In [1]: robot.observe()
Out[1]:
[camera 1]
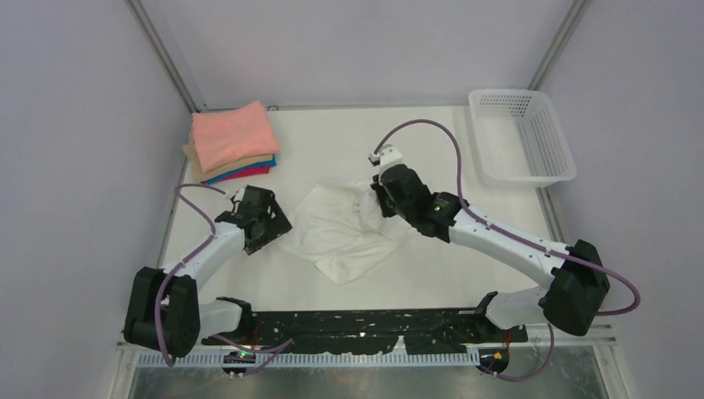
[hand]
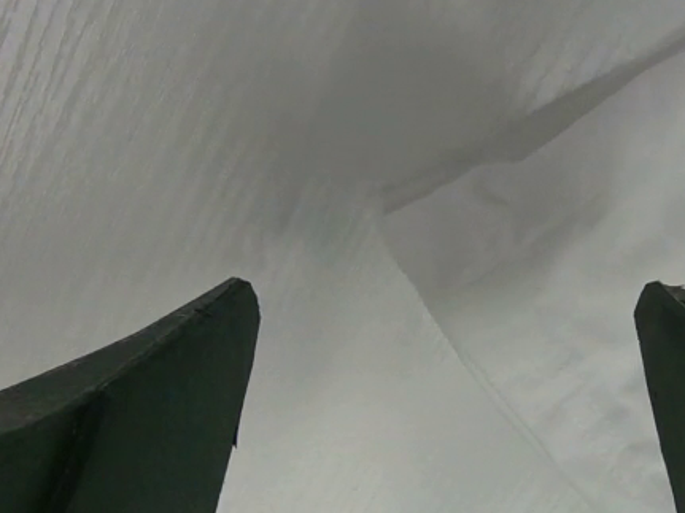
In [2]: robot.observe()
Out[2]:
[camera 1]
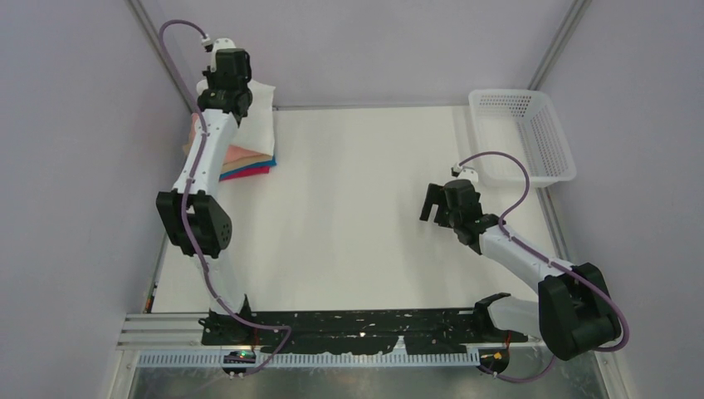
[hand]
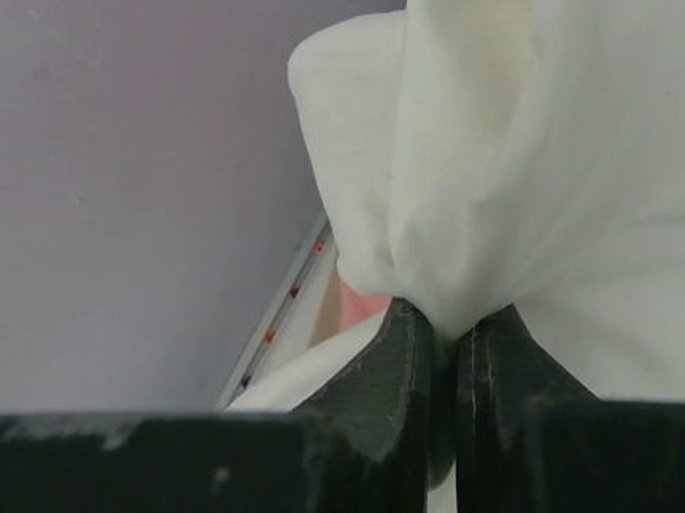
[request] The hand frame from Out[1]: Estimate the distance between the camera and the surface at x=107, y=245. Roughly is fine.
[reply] 163 mm
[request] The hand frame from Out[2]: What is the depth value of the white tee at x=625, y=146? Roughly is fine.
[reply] 128 mm
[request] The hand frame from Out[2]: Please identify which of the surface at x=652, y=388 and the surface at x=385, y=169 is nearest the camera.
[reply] The surface at x=385, y=169
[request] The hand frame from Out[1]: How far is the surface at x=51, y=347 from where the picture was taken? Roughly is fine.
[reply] 174 mm
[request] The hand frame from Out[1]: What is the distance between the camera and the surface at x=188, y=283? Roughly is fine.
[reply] 168 mm
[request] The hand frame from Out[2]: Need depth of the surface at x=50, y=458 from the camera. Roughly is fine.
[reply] 35 mm
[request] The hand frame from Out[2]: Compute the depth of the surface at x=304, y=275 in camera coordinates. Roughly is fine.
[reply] 543 mm
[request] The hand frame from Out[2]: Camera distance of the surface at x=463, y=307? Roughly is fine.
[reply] 118 mm
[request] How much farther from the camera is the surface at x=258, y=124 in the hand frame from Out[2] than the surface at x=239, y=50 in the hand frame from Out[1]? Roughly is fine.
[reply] 302 mm
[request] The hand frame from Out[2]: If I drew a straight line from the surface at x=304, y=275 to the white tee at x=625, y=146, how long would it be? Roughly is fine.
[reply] 424 mm
